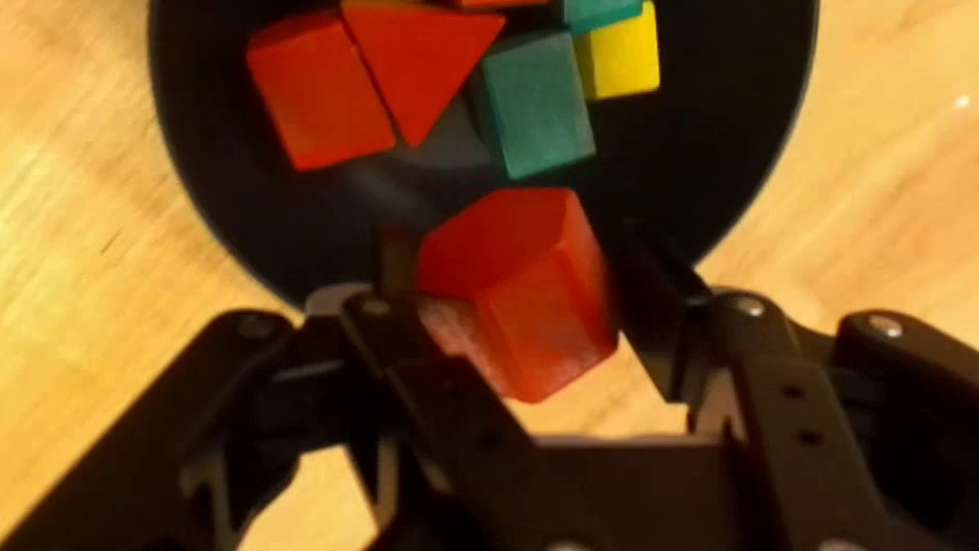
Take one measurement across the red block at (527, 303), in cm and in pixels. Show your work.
Real size: about 4.3 cm
Endpoints: (469, 207), (573, 380)
Size in pixels = sqrt((573 - 469)^2 + (380 - 207)^2) = 202 px
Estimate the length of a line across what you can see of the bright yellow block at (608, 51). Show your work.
Real size: about 2.4 cm
Endpoints: (578, 56), (657, 45)
Size in pixels = sqrt((657 - 578)^2 + (56 - 45)^2) = 80 px
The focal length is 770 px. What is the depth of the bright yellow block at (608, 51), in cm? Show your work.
Distance = focal length * real size / size in pixels = 770 * 2.4 / 80 = 23.1 cm
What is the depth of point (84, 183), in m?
0.265
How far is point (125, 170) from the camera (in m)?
0.265
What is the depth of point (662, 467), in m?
0.091
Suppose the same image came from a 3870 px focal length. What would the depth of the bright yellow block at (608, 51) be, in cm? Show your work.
Distance = focal length * real size / size in pixels = 3870 * 2.4 / 80 = 116.1 cm
